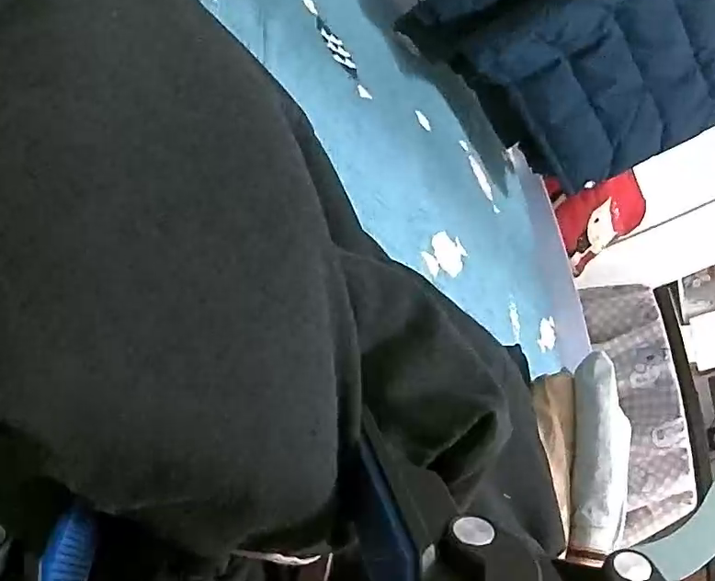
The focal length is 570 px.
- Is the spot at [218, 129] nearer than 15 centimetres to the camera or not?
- Yes.
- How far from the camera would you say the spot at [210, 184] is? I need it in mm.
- 97 millimetres.
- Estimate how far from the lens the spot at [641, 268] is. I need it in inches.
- 84 inches.
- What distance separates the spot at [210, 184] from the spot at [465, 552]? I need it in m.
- 0.07 metres.
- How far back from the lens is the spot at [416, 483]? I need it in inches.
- 4 inches.
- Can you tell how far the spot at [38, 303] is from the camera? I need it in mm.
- 78 millimetres.
